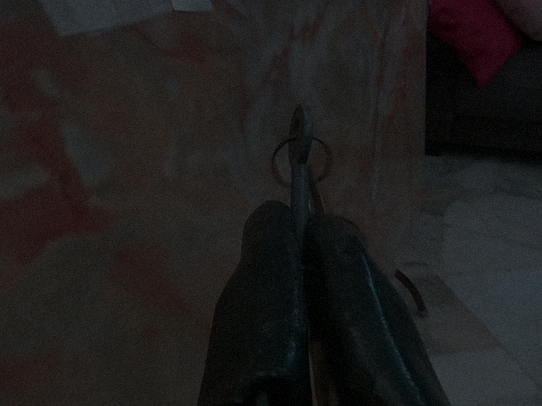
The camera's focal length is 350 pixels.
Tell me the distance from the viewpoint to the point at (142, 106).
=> ~0.186 m
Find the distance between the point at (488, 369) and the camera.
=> ~0.809 m
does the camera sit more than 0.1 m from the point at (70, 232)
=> yep
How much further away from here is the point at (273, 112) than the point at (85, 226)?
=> ~0.114 m
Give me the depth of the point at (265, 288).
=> ~0.061 m
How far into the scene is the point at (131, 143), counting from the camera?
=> ~0.185 m
